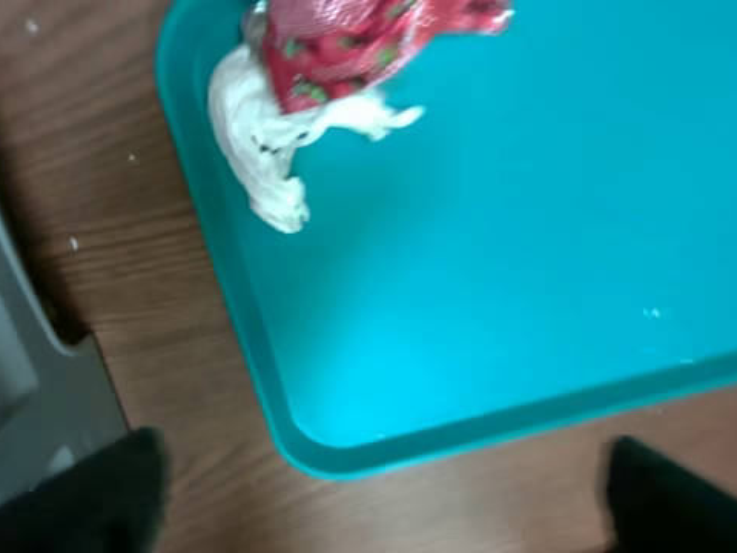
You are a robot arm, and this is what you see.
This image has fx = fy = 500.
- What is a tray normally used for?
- It is used for holding or carrying items such as food and dishes.
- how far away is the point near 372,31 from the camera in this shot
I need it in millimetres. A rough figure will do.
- roughly 227 mm
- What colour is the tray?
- Teal blue
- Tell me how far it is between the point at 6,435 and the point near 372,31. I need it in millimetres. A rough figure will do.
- roughly 239 mm
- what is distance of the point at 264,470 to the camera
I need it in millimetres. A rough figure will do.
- roughly 346 mm
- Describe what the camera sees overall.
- A shallow tray with rounded corners lies on a brown wood-grain surface, with a shiny red crumpled item and a crumpled white item in its upper left corner. Part of a grey object shows at the left edge, and blurry dark shapes, likely the gripper's fingers, are in the bottom corners. A few small white specks are scattered on the wooden surface.
